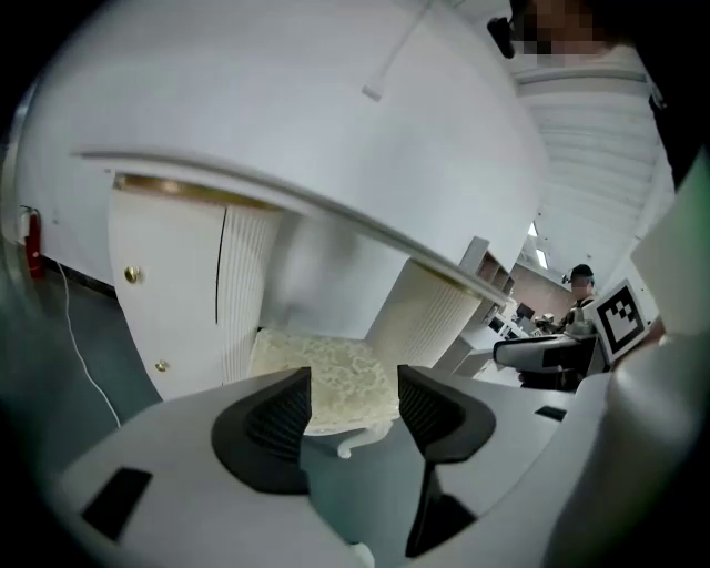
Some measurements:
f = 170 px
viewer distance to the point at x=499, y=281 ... 1236 mm
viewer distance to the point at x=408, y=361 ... 465 mm
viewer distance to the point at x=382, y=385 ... 373 mm
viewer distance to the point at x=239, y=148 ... 513 mm
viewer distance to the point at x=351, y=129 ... 621 mm
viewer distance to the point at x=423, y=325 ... 441 mm
